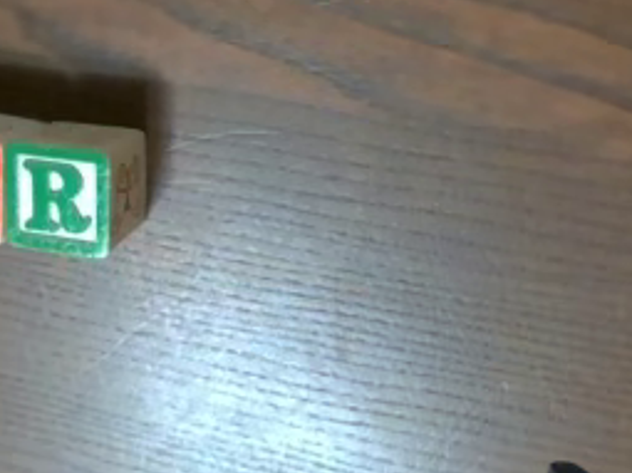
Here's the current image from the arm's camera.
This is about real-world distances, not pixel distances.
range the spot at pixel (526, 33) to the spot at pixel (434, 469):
13.6cm.
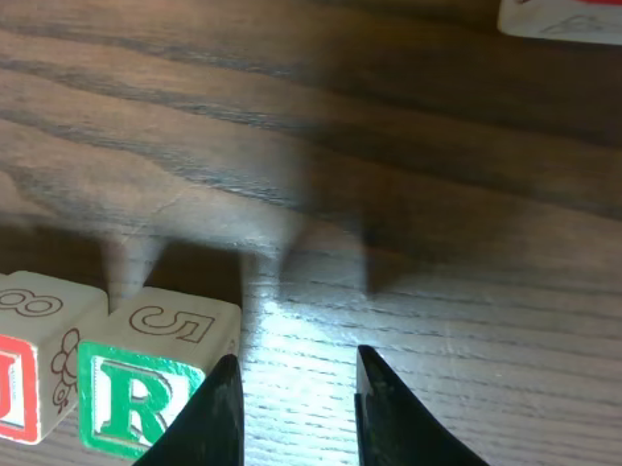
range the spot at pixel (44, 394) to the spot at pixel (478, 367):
10.9cm.
